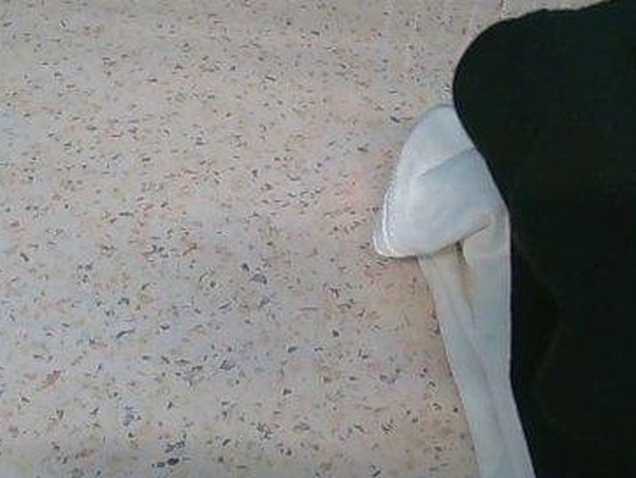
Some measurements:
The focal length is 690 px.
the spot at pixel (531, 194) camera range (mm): 142
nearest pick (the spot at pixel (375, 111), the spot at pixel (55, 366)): spot at pixel (55, 366)
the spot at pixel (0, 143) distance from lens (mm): 261
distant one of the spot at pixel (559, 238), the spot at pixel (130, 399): spot at pixel (130, 399)
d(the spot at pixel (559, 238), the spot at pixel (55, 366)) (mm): 140
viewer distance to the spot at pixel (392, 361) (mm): 204
